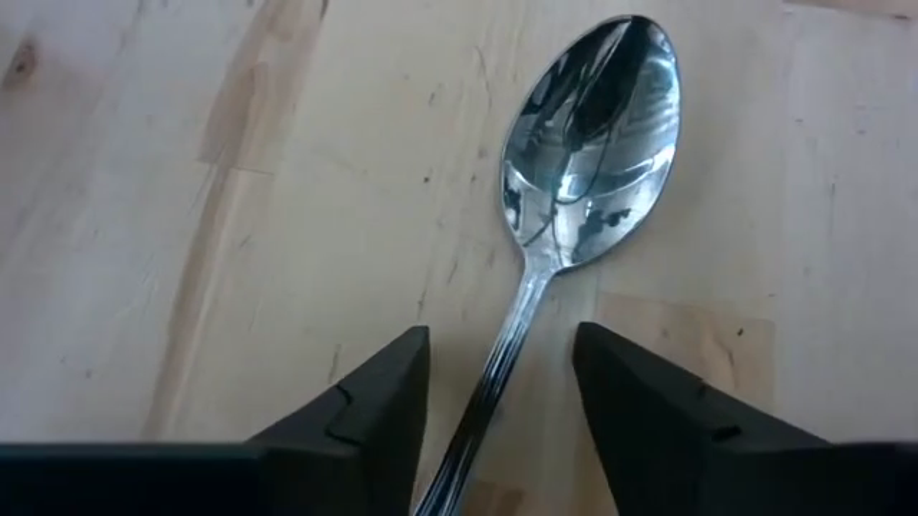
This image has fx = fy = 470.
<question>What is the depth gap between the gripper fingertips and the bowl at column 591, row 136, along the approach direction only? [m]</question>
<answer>0.013 metres</answer>
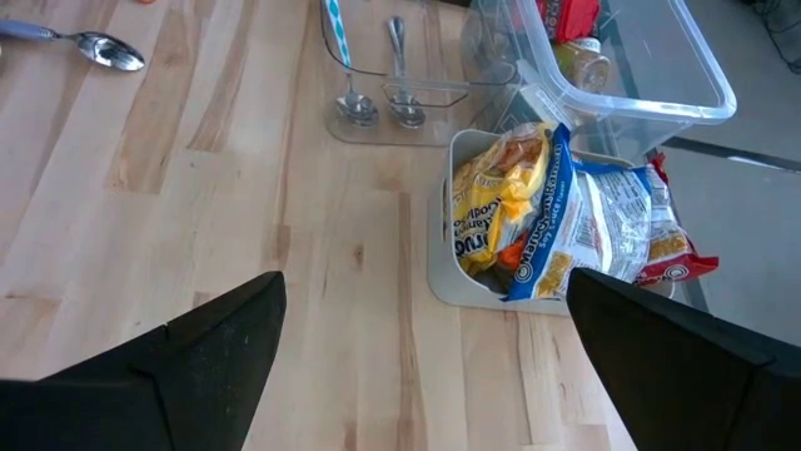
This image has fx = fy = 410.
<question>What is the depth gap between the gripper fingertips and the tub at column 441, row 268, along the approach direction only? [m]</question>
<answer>0.207 metres</answer>
